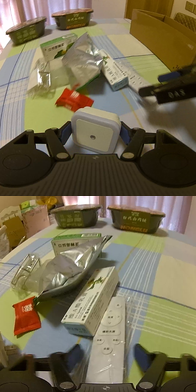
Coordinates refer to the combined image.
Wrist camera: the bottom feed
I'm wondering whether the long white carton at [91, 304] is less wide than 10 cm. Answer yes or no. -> Yes
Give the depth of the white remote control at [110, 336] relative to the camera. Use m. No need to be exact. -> Roughly 0.16 m
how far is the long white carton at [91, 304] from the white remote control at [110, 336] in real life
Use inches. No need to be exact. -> Roughly 2 in
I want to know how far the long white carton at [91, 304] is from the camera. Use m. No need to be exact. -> Roughly 0.17 m
